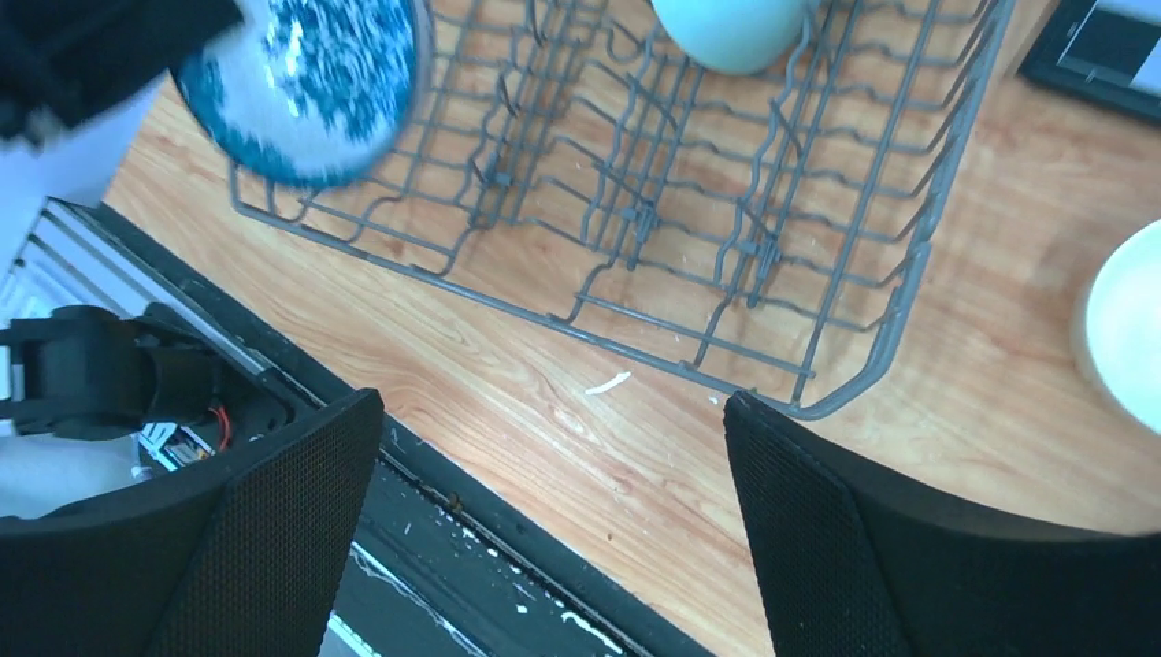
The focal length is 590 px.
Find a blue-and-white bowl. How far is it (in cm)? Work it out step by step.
Location: (304, 88)
Edge pixels: (182, 94), (423, 94)
Size in pixels = 423 − 182 = 241 px
Actual size ≈ 9.7 cm
Depth = focal length × actual size / size in pixels = 590 × 9.7 / 241 = 23.7 cm
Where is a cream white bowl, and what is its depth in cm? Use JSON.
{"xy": [1119, 307], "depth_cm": 28.5}
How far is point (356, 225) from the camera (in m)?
0.491
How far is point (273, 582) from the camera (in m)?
0.097
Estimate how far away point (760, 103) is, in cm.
39.6
